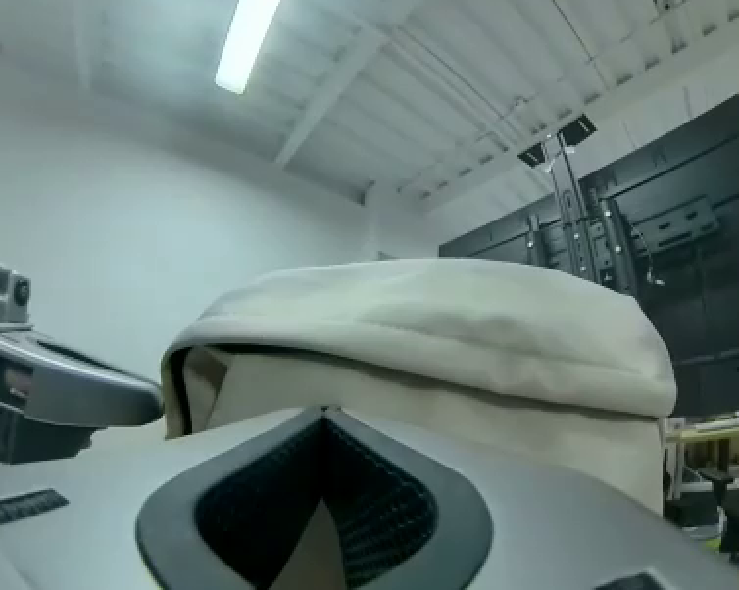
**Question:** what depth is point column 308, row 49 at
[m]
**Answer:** Looks like 1.741 m.

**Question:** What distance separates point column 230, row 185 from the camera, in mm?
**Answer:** 2355 mm, roughly.

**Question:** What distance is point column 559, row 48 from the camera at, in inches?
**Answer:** That's 62.3 in.

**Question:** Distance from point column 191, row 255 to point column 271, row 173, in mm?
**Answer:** I'd say 1154 mm.

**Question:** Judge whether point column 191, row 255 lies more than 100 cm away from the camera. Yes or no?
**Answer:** yes

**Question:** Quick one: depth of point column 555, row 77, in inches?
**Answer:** Estimated at 72.1 in.

